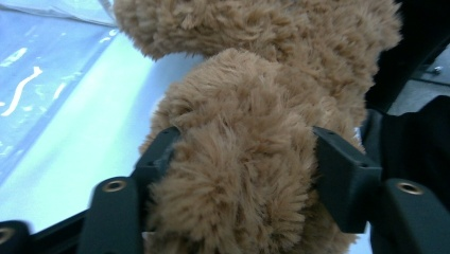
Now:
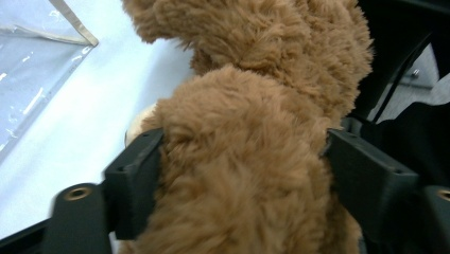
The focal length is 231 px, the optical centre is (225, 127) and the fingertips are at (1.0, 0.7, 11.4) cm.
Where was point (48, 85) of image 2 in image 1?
[79, 64]
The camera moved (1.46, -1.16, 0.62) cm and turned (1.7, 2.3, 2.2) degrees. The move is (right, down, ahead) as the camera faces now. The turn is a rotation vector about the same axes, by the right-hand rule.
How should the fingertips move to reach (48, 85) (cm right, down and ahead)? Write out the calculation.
Match in image 1: (79, 64)
Lens distortion: small
Corrected for the turn = (79, 64) rotated by (-1.7, -2.3, -2.2) degrees = (65, 76)
Shift in x = 65 - 48 = 17 px
Pixels from centre = 65 - 225 = -160 px
Depth = (focal length × move right - pixels from centre × move ahead) / shift = (231 × 1.46 - (-160) × 0.62) / 17 = (337.26 - (-99.2)) / 17 = 436.46 / 17 = 25.7 cm
Right of the camera ≈ -19.9 cm
Down from the camera ≈ -4.7 cm
From the fingertips = (right, down, depth) - fingertips = (-19.9, -4.7, 25.7) - (1.0, 0.7, 11.4) = (-20.9, -5.4, 14.3) cm
If I closed now, would that point be between the fingertips? no
